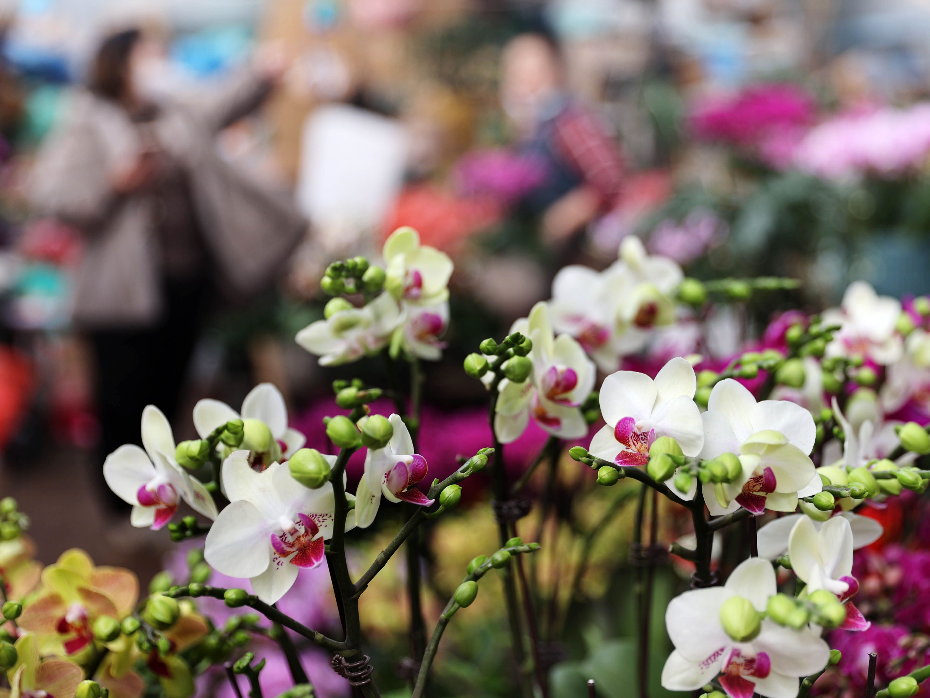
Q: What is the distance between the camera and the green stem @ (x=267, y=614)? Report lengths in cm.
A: 63.4
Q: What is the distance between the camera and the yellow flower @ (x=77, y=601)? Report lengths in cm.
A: 73.4
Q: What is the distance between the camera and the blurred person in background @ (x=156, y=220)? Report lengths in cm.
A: 290.0
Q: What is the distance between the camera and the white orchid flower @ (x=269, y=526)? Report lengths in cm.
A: 62.8
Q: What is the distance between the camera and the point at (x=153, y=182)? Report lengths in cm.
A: 282.5
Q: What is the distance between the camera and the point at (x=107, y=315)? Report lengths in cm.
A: 282.0
